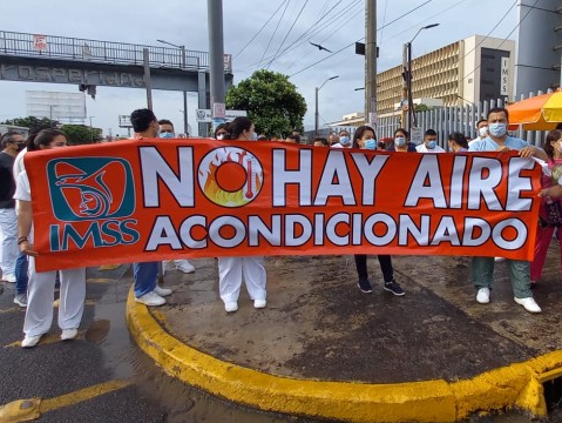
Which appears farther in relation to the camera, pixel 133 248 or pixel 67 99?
pixel 67 99

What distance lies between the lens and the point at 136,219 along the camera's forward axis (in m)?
4.22

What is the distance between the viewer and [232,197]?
420cm

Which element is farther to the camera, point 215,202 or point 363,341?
point 215,202

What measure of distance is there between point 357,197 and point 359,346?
1.38 m

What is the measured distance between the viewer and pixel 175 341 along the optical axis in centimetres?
370

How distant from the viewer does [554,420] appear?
2.61 m

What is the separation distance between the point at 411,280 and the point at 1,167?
462 cm

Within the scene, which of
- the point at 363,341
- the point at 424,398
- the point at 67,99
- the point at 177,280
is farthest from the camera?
the point at 67,99

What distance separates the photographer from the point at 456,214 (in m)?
4.04

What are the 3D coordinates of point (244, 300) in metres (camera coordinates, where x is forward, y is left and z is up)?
(4.52, 0.32, -0.84)

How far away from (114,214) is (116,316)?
112cm

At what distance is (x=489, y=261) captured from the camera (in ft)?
13.2

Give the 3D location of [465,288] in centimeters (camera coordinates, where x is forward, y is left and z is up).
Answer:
(443, -189, -79)

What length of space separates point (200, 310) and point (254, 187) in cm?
121

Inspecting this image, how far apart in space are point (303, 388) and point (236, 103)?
29.9m

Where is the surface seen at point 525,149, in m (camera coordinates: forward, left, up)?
(3.80, -2.22, 0.56)

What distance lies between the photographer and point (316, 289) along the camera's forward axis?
4688 mm

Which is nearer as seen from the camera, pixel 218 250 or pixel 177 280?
pixel 218 250

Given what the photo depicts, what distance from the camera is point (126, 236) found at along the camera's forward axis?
4219 mm

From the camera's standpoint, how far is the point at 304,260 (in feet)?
19.4

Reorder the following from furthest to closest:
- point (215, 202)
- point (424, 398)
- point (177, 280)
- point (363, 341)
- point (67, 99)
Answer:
point (67, 99)
point (177, 280)
point (215, 202)
point (363, 341)
point (424, 398)

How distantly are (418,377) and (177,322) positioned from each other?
211 centimetres
